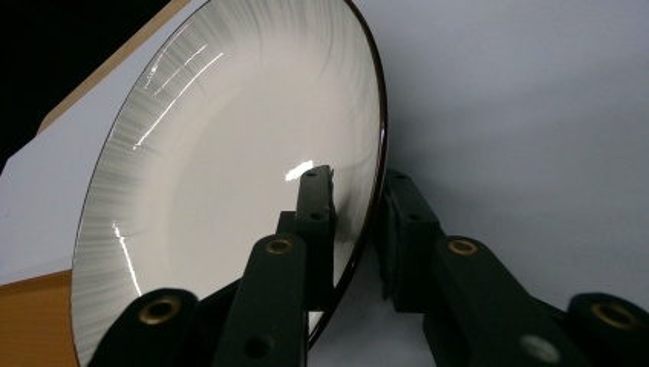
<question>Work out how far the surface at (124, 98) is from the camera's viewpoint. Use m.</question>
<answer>~0.318 m</answer>
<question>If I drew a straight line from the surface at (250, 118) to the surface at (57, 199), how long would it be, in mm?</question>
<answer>~286 mm</answer>
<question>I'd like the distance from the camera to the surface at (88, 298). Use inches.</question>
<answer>~5.9 in</answer>
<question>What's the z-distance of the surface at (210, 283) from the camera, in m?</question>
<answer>~0.154 m</answer>
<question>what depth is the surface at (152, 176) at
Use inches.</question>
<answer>~7.4 in</answer>
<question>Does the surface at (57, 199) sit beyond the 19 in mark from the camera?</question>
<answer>No</answer>
